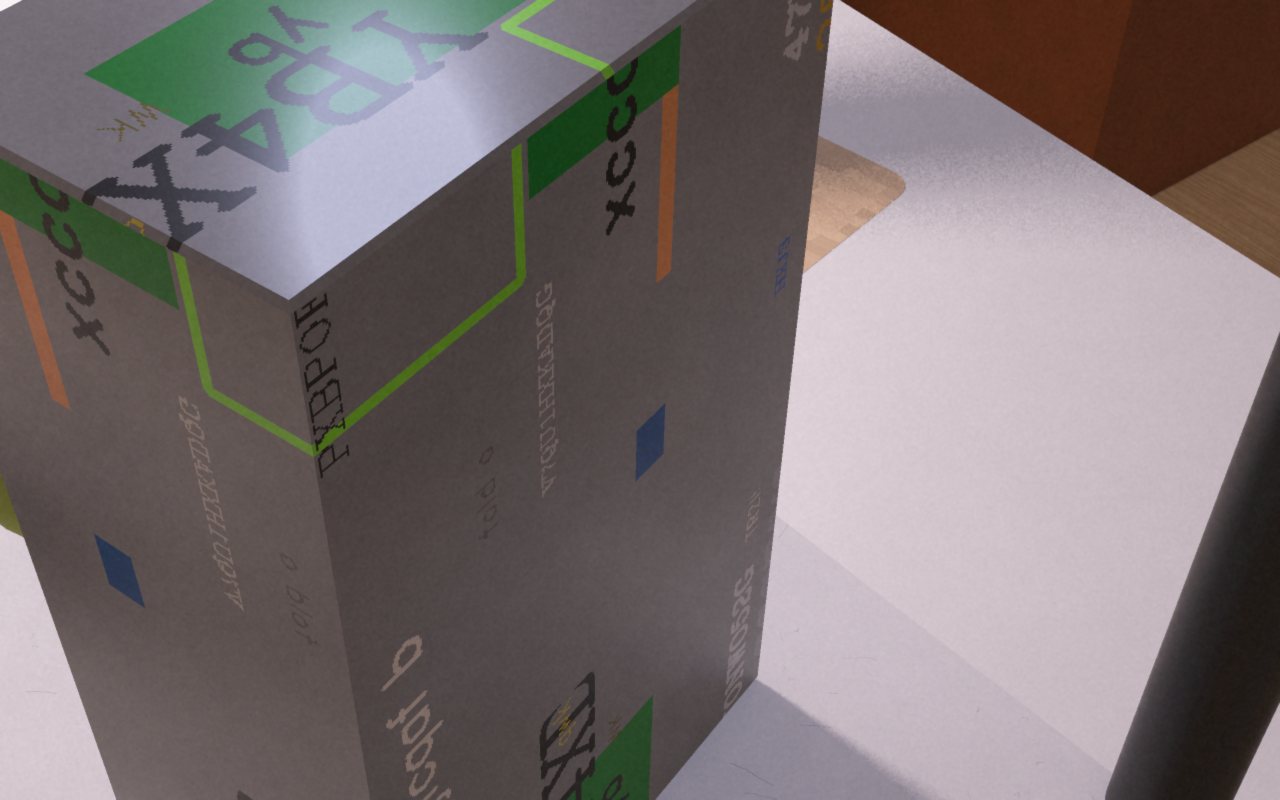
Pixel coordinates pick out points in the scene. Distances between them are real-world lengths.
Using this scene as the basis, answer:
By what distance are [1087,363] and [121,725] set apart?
2.082 ft

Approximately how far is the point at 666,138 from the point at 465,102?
3.1 centimetres

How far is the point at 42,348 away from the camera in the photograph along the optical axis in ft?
0.617

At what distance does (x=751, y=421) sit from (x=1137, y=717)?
8.8 cm

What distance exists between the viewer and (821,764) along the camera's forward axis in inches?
12.11

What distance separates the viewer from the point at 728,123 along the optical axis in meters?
0.209

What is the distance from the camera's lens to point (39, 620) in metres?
0.328

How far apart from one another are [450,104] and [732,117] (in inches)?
1.85

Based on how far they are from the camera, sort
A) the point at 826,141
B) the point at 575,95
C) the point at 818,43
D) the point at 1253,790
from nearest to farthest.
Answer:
the point at 575,95
the point at 818,43
the point at 1253,790
the point at 826,141

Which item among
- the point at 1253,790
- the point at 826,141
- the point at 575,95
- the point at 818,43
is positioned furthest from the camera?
the point at 826,141

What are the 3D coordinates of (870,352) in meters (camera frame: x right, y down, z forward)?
(0.111, -0.023, 0.810)

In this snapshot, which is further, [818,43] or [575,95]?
[818,43]

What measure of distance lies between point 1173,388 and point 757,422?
0.583 m

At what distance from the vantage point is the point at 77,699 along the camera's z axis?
0.315m

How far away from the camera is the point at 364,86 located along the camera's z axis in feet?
0.581

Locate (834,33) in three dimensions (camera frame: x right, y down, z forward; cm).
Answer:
(11.8, -22.3, 101.8)

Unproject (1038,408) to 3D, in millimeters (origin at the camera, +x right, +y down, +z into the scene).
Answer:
(186, 4, 784)

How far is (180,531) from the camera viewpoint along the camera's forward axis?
7.64 inches

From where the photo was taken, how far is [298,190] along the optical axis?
0.164m

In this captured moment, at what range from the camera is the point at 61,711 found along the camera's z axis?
1.026 ft

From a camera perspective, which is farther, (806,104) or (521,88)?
(806,104)

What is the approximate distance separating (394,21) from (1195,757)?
0.585 feet
